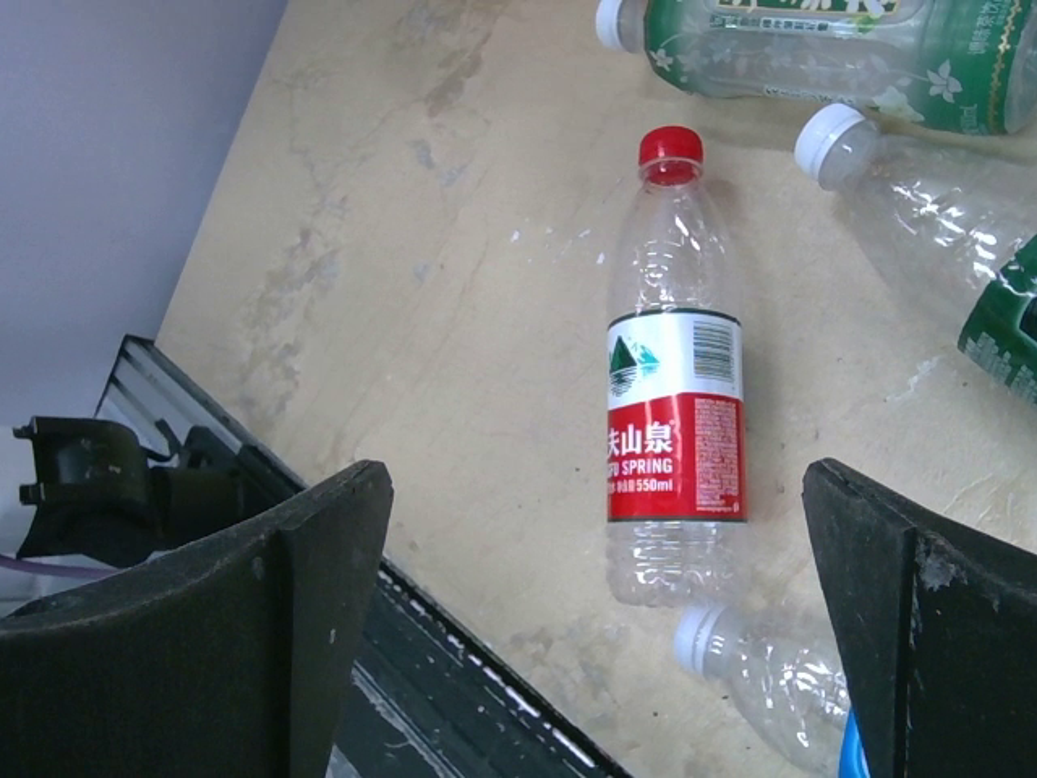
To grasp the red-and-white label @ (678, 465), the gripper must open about 6 cm.
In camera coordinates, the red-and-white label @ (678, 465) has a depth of 29 cm.
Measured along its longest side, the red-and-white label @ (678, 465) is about 9 cm.
